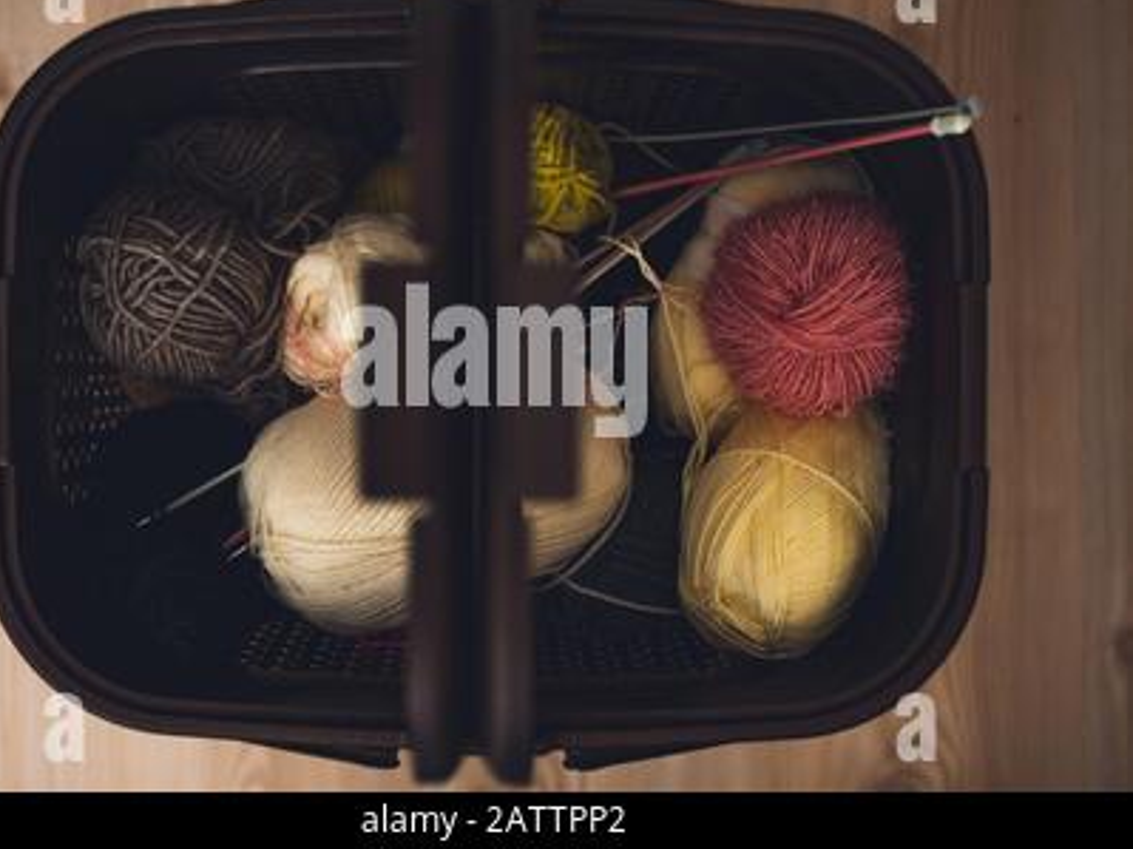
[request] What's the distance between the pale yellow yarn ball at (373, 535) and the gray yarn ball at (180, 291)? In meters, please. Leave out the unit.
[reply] 0.132
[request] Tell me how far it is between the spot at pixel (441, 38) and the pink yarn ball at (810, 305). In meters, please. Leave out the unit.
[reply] 0.195
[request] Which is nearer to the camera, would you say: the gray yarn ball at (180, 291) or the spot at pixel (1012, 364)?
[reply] gray yarn ball at (180, 291)
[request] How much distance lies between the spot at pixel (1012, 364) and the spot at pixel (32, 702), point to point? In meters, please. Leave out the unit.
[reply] 0.516
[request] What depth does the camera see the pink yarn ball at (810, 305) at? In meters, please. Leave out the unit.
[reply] 0.760
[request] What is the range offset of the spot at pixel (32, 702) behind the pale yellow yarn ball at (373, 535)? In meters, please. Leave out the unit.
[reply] 0.158
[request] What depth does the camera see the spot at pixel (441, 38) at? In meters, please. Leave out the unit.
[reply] 0.683
